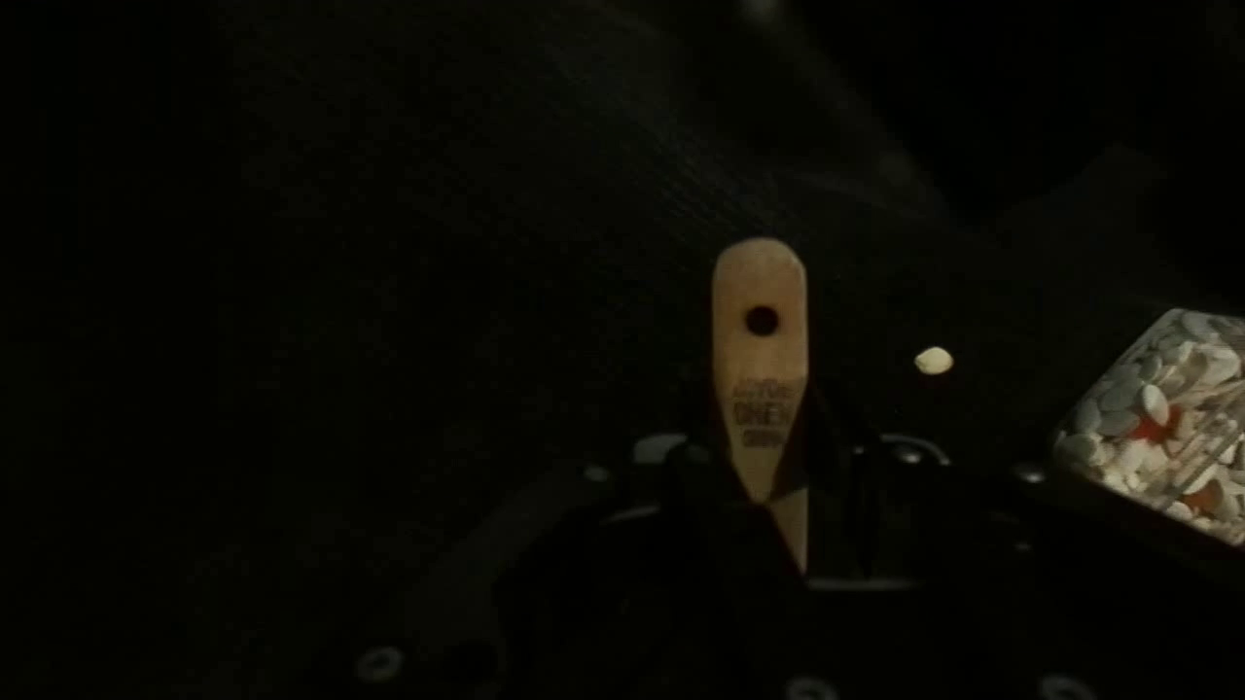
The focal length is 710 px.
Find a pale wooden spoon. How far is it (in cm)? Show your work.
Position in the image: (762, 282)
Edges: (717, 405), (801, 405)
Apparent size = 801 - 717 = 84 px
Actual size ≈ 1.8 cm
Distance from the camera = focal length × actual size / apparent size = 710 × 1.8 / 84 = 15.2 cm
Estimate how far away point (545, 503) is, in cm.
11.2
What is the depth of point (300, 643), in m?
0.278
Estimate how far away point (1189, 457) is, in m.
0.337
